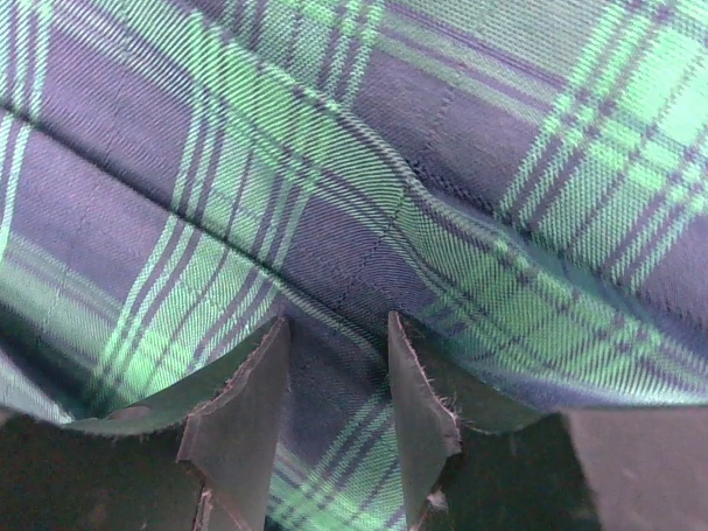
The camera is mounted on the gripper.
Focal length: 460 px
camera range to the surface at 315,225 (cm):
13
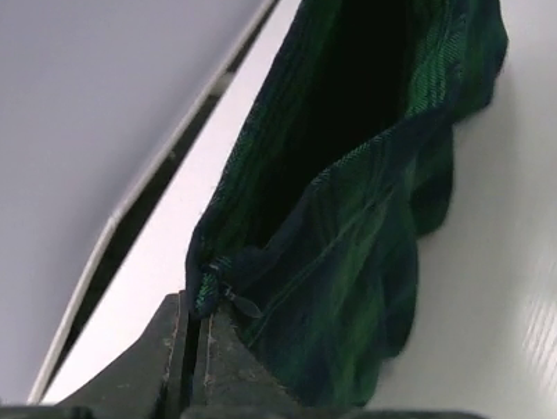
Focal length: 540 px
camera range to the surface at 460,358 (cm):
50
